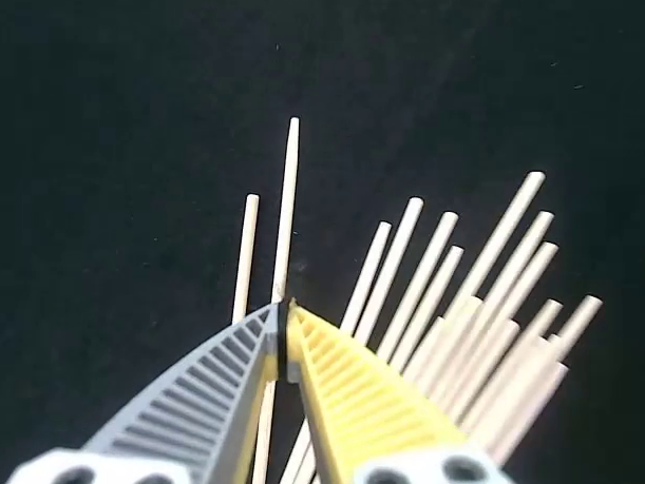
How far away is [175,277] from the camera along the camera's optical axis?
0.710 feet

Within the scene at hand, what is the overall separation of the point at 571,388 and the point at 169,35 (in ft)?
0.81

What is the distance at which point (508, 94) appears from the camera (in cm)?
22.9

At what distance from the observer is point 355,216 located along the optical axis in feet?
0.73

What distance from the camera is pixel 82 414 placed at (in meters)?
0.21

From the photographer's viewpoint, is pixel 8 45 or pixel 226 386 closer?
pixel 226 386

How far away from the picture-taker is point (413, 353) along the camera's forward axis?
22.1 centimetres

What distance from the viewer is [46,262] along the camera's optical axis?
214 millimetres

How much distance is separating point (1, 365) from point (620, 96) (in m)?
0.31

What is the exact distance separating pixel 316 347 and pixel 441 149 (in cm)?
14.1

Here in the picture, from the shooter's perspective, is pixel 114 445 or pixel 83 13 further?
pixel 83 13

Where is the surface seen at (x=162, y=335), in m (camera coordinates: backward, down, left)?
(-0.215, 0.042, 0.072)

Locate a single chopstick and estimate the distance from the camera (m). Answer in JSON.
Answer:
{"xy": [288, 204], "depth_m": 0.220}

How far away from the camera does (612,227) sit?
22.8 centimetres

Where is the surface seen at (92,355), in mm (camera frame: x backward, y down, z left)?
(-213, 51, 103)

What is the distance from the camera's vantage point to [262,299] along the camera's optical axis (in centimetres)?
21.8

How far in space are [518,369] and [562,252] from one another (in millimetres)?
57
